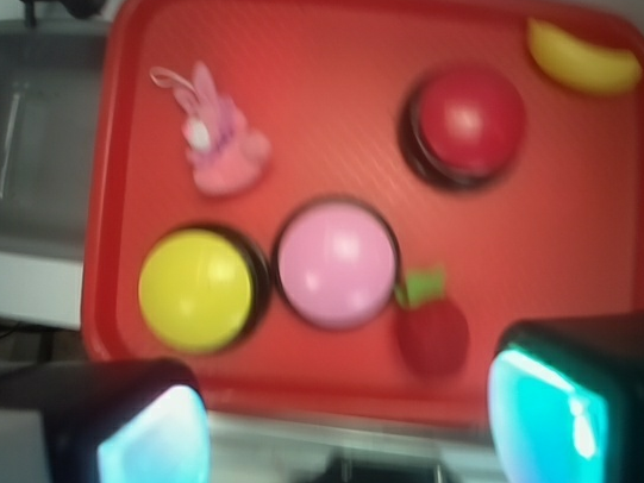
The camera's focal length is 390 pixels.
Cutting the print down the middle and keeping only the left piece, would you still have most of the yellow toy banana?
no
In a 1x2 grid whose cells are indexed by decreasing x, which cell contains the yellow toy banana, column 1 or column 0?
column 0
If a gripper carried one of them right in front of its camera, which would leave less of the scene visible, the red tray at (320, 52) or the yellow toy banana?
the red tray
